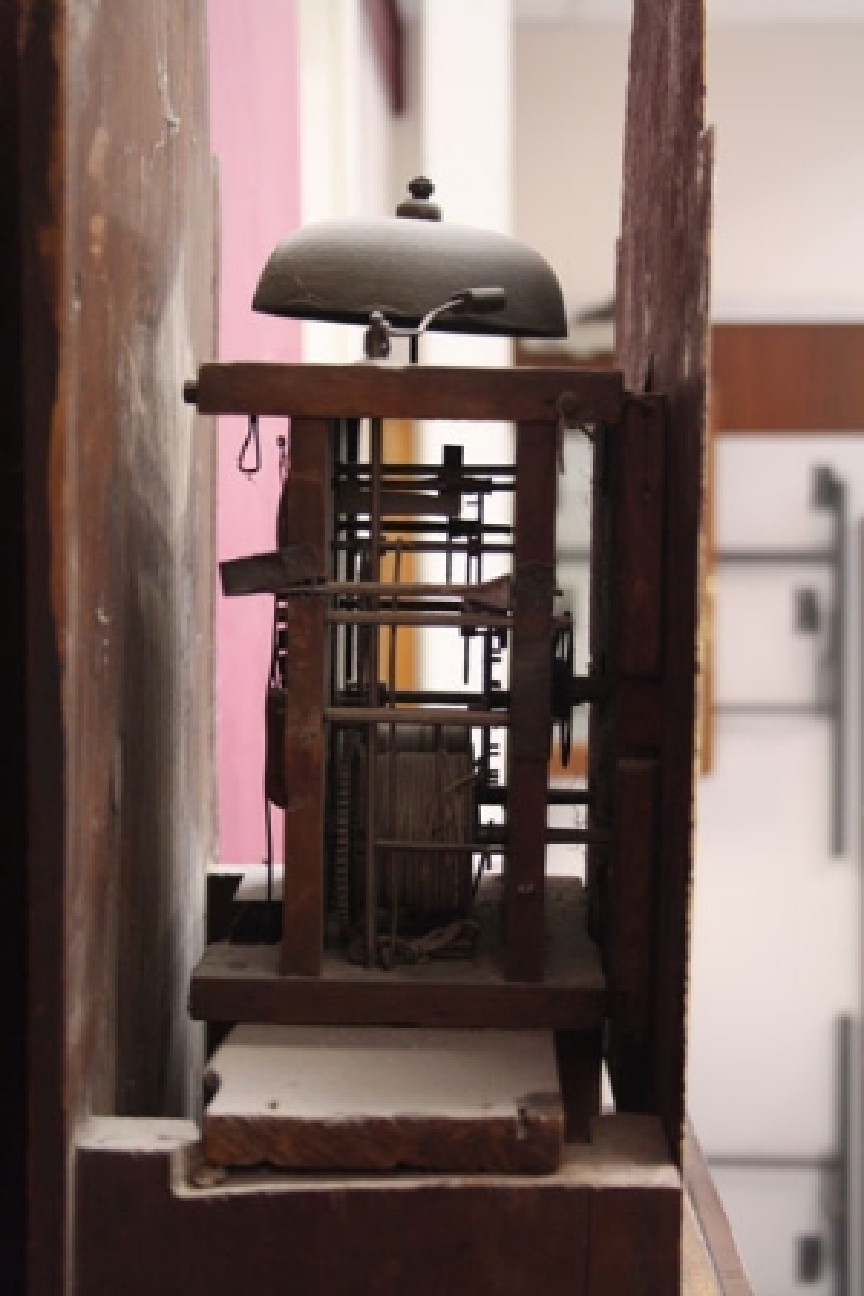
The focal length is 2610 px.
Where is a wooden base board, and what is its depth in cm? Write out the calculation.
Pixel: (384, 1098)
Opposite edges: (214, 1095), (563, 1104)
Size in pixels = √((563 − 214)² + (1104 − 1095)²) = 349 px
Physical size ≈ 11.3 cm
Depth = focal length × physical size ÷ size in pixels = 2610 × 11.3 ÷ 349 = 84.5 cm
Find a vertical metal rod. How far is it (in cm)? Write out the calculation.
Pixel: (370, 730)
Opposite edges: (370, 966), (375, 419)
Size in pixels = √((375 − 370)² + (966 − 419)²) = 547 px
Physical size ≈ 19.6 cm
Depth = focal length × physical size ÷ size in pixels = 2610 × 19.6 ÷ 547 = 93.5 cm
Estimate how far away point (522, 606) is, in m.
0.916
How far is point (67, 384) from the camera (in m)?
0.830
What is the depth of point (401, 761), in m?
0.956
